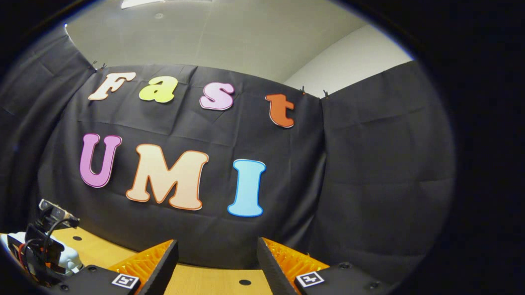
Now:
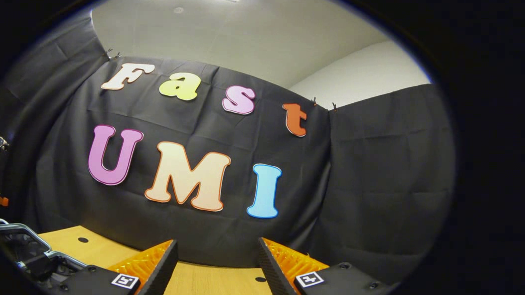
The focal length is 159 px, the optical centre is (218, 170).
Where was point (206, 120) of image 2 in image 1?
[184, 120]
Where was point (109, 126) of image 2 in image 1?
[95, 134]
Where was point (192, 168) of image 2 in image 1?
[169, 167]
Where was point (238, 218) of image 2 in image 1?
[219, 217]
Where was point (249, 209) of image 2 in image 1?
[230, 208]
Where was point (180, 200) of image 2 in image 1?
[158, 200]
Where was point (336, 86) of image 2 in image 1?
[329, 74]
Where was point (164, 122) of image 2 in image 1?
[143, 126]
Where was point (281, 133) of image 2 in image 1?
[264, 126]
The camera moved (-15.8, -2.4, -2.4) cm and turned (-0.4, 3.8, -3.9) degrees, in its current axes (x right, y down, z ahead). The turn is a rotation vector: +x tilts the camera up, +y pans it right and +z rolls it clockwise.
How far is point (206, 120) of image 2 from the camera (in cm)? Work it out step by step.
Same point in image 1: (184, 120)
Lens distortion: too large to triangulate
Depth ≈ 81.9 cm
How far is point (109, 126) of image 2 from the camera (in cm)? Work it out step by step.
Same point in image 1: (95, 134)
Lens distortion: too large to triangulate
Depth ≈ 66.2 cm
